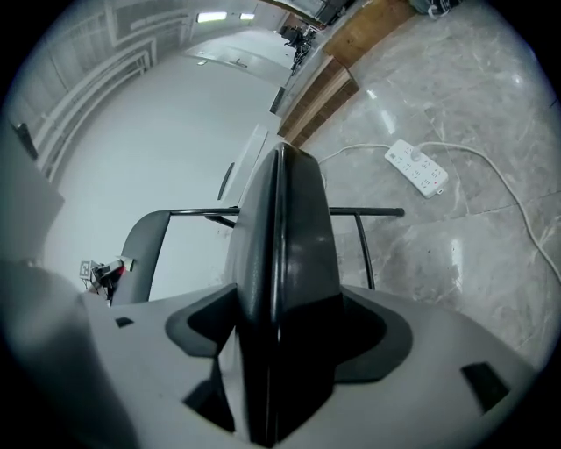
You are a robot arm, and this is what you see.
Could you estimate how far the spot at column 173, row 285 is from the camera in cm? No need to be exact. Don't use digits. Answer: Eighty-one centimetres
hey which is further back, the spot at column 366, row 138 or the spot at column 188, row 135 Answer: The spot at column 188, row 135
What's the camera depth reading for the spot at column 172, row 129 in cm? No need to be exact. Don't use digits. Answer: Ninety-six centimetres
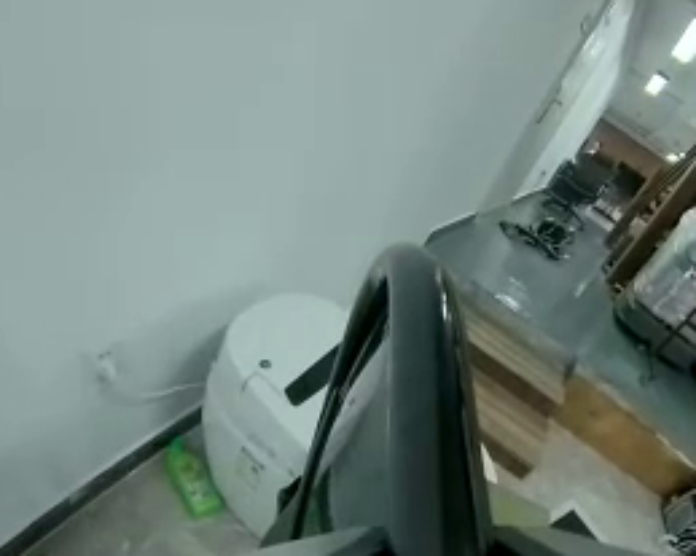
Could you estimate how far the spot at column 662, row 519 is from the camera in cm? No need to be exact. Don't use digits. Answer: One hundred thirty-nine centimetres
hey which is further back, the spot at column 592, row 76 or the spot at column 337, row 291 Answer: The spot at column 592, row 76
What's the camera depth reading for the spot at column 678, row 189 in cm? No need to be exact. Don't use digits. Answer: Two hundred seventy-two centimetres
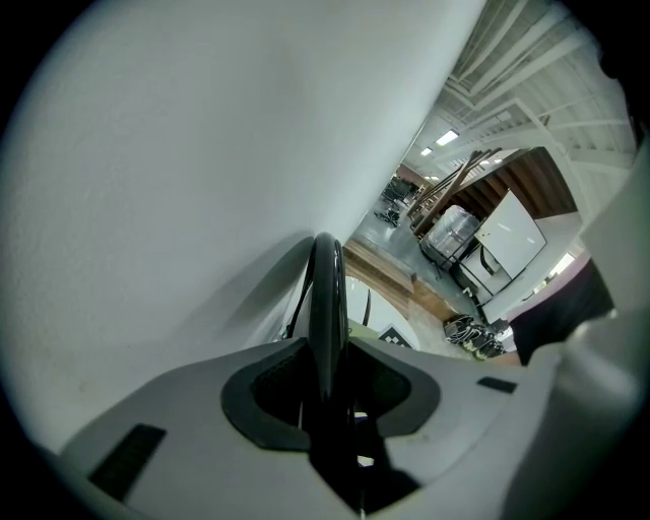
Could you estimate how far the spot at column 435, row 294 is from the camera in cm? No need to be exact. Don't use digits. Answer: One hundred seventy-six centimetres
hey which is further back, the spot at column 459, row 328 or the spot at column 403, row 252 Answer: The spot at column 403, row 252
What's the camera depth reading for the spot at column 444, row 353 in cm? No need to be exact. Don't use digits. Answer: One hundred forty-six centimetres
